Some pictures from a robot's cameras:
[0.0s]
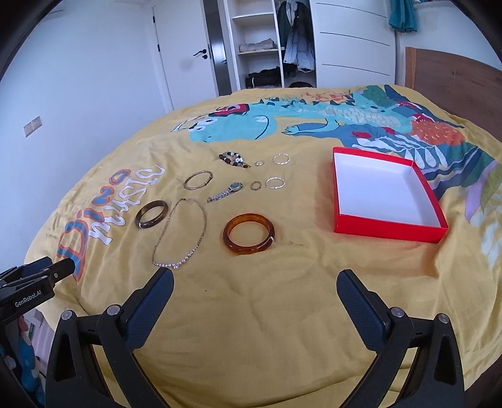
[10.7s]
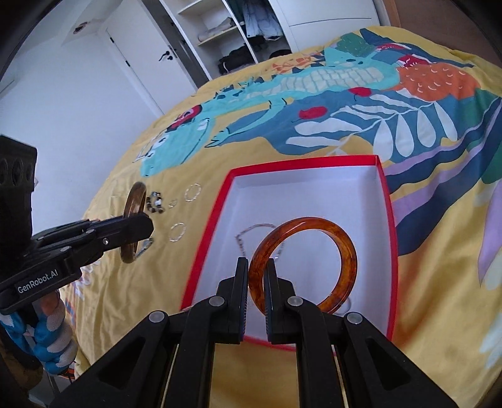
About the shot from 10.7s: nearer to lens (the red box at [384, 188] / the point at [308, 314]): point at [308, 314]
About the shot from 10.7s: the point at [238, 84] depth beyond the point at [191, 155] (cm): 24.7
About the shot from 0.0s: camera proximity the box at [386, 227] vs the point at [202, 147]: box at [386, 227]
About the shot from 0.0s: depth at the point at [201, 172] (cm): 43.7
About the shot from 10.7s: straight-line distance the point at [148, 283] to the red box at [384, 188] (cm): 35.8
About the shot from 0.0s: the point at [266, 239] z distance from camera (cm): 27.3
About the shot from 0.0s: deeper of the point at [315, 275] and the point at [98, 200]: point at [98, 200]
